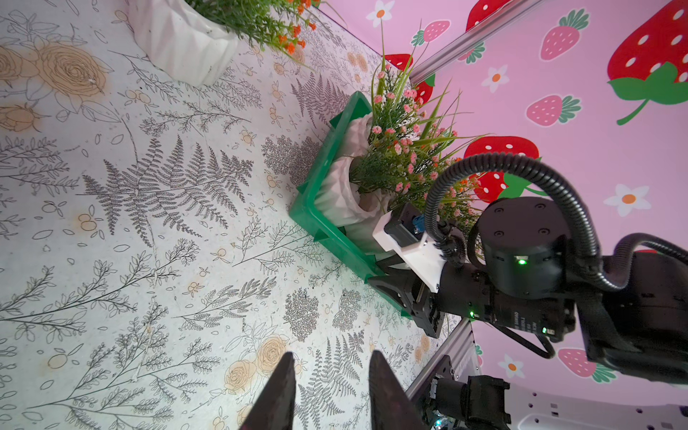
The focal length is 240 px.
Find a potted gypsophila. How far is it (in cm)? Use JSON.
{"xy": [190, 33], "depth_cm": 21.3}
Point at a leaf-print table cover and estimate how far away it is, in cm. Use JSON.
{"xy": [166, 280], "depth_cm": 22.2}
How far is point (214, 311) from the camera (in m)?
0.25
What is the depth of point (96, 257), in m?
0.19
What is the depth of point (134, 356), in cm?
19.8
